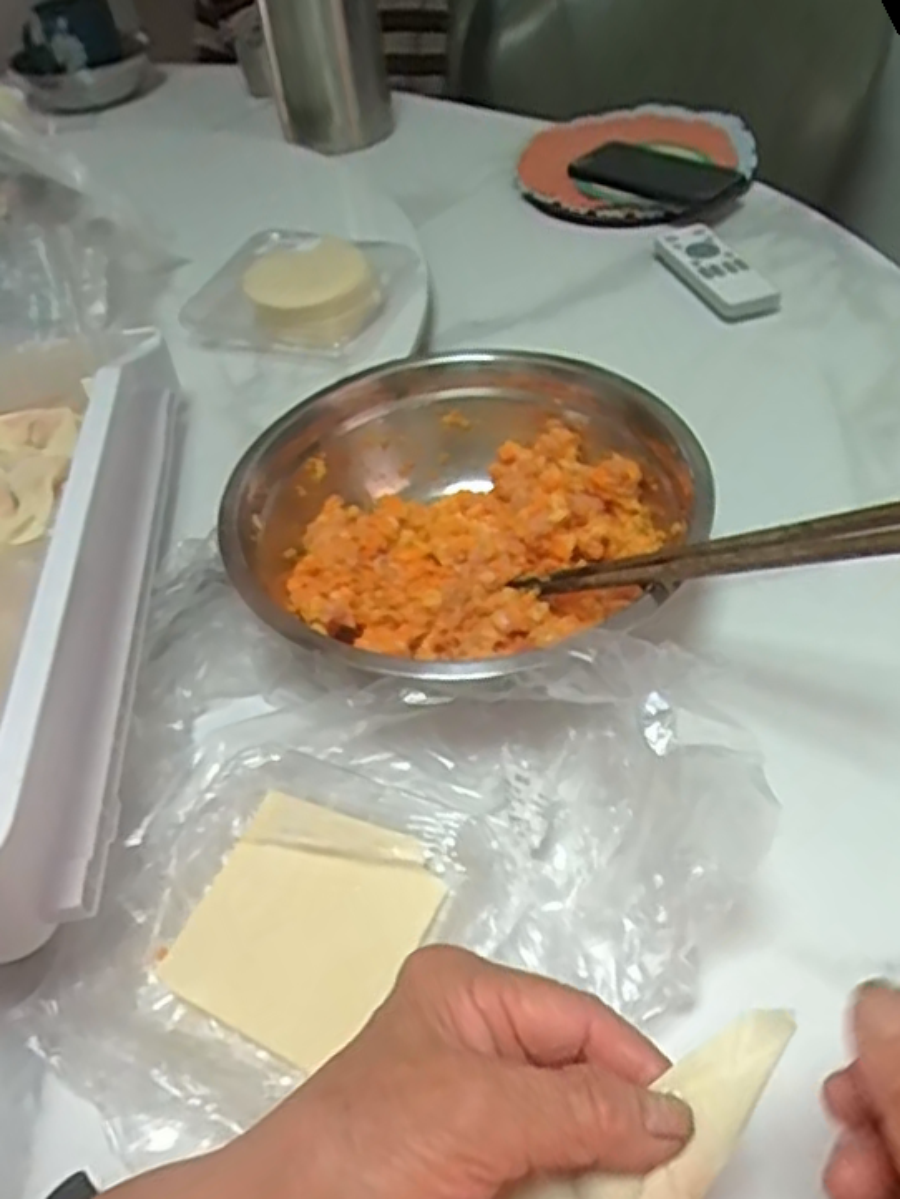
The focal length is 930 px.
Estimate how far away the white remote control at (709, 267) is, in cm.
68.2
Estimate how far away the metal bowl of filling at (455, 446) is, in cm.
47.2
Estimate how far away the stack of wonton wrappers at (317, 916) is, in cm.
37.3
